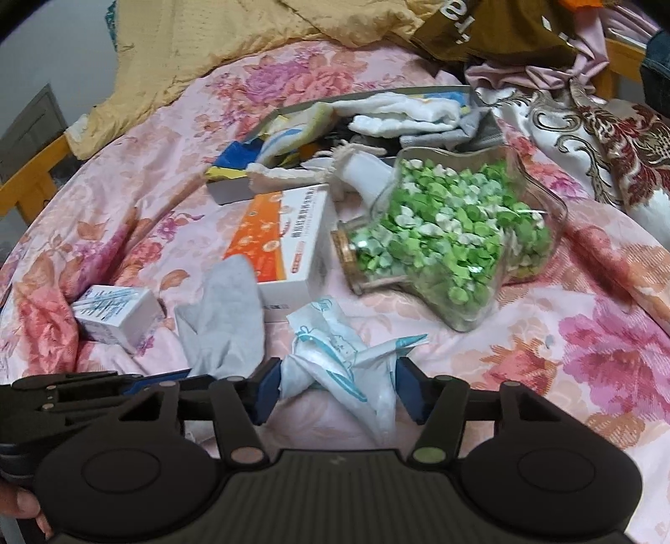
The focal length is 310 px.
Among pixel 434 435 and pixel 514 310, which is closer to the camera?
pixel 434 435

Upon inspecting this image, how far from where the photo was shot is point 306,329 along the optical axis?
15.0 centimetres

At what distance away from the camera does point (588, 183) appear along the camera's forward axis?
0.702ft

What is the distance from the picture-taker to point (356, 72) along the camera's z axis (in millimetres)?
505

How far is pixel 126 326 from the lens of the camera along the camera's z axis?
0.218 metres

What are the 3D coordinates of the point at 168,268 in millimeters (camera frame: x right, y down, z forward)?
(-182, -24, 297)

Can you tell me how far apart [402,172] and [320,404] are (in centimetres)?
17.9

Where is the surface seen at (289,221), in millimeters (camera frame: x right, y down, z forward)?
(-41, -57, 248)

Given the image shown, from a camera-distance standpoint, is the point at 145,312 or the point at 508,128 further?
the point at 508,128

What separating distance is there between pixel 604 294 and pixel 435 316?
13.6cm

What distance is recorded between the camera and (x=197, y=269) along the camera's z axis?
11.50 inches

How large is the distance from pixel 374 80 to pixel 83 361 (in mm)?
630

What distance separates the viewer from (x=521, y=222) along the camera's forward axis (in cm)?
18.3

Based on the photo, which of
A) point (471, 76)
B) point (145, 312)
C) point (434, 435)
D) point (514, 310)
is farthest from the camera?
point (471, 76)

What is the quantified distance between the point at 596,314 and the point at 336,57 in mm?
644

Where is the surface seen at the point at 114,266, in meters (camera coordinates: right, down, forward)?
(-0.278, -0.030, 0.311)

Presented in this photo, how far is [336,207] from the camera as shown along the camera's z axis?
266 millimetres

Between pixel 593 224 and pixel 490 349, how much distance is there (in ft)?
0.433

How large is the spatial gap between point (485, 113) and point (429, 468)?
0.281 metres

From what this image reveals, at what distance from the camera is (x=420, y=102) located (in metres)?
0.245

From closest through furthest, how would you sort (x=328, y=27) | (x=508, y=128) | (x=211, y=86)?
(x=508, y=128)
(x=328, y=27)
(x=211, y=86)

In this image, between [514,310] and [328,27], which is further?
[328,27]

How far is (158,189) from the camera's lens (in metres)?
0.409
